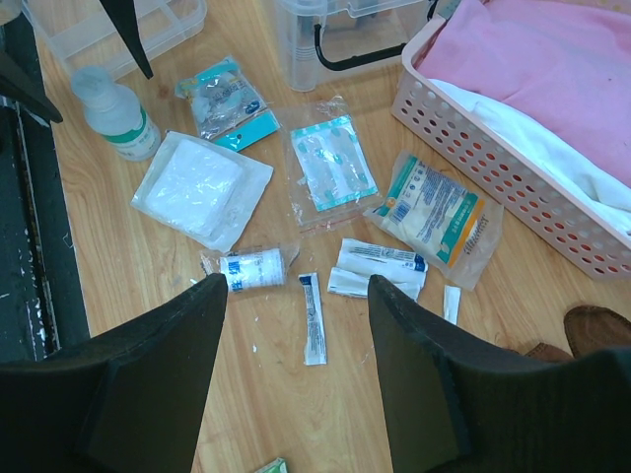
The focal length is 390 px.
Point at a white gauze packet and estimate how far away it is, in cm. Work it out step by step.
Pixel: (200, 187)
Edges: (152, 161), (251, 213)
Span in the image = sqrt((251 - 152)**2 + (213 - 161)**2) = 112 px
True span ~ 11.0 cm
Depth = focal length * true span / span in the image = 390 * 11.0 / 112 = 38.3 cm
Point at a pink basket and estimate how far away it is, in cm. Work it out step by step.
Pixel: (469, 145)
Edges: (404, 49), (598, 279)
Span in the image = sqrt((598 - 404)**2 + (279 - 49)**2) = 301 px
True span ~ 28.4 cm
Depth = focal length * true span / span in the image = 390 * 28.4 / 301 = 36.8 cm
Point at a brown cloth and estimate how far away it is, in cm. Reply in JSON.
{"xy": [595, 329], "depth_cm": 35.6}
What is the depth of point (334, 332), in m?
0.352
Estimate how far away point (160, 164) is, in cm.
36.8
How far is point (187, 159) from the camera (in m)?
0.364
